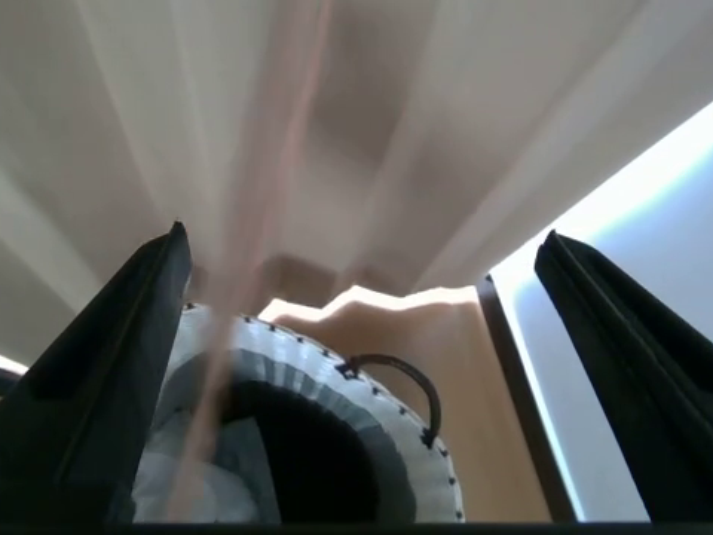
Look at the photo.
Q: How much larger is the depth of pixel (471,358) than that of pixel (259,358)?
A: Along the optical axis, pixel (471,358) is offset behind pixel (259,358) by 38.9 cm.
Q: Can you tell how much farther the camera is from pixel (435,296) than from pixel (687,66)?
A: The depth gap between pixel (687,66) and the farther pixel (435,296) is 68.4 cm.
Q: Say whether pixel (161,86) is located less than 30 cm from the camera that shot this.
A: No.
